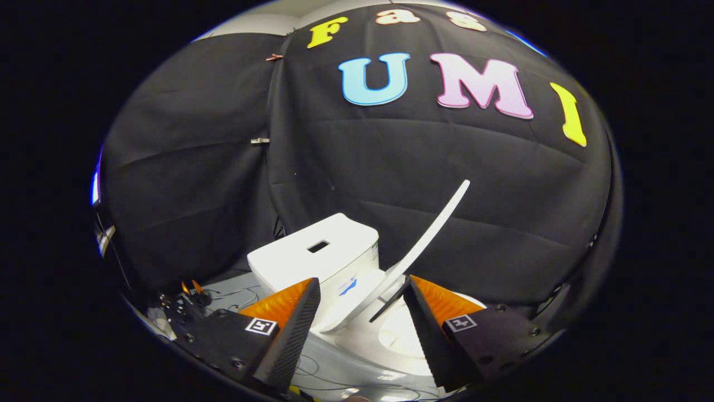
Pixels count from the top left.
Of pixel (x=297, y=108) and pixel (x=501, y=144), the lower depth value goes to pixel (x=501, y=144).
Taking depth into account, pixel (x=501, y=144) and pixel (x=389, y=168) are 441 mm apart.
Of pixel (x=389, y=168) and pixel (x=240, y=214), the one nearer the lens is pixel (x=389, y=168).
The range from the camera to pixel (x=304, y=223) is 1125 mm.
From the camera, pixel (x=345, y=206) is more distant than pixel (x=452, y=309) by 792 mm.
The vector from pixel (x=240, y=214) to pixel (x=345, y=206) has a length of 648 mm.
